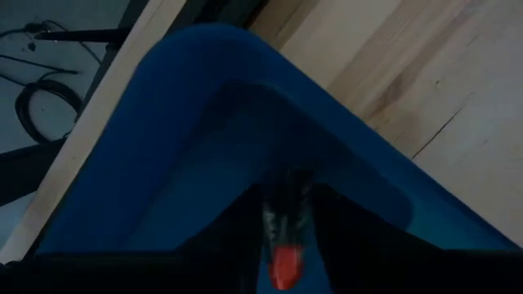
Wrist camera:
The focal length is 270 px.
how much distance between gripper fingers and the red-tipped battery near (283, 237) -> 1.7 cm
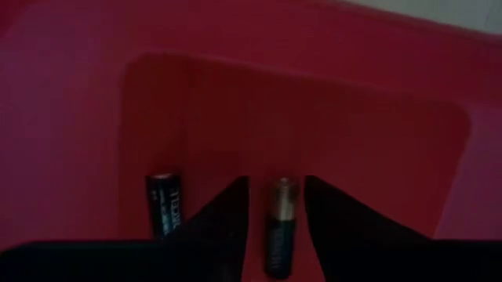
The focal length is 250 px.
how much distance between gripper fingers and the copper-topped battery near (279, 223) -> 2.0 cm
